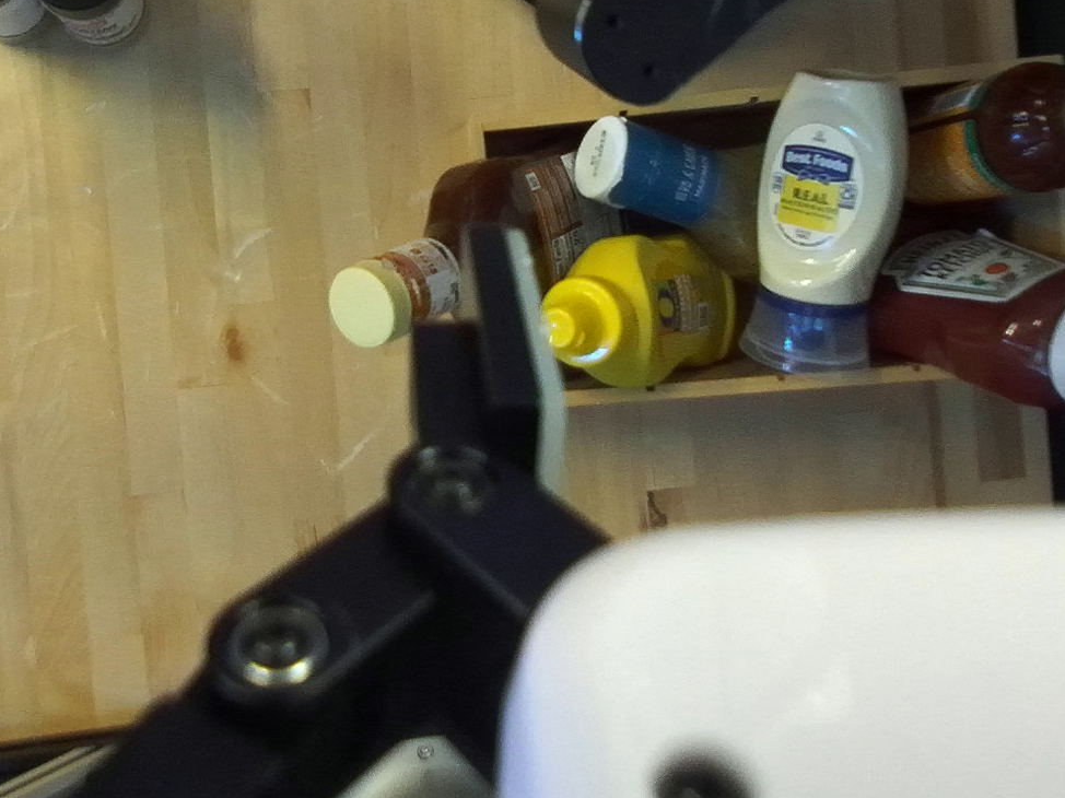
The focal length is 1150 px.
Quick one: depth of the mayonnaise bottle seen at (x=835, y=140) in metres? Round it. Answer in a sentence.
The scene depth at the mayonnaise bottle seen at (x=835, y=140) is 0.51 meters.
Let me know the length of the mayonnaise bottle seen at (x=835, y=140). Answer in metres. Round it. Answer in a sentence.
The longest measurement of the mayonnaise bottle seen at (x=835, y=140) is around 0.14 meters.
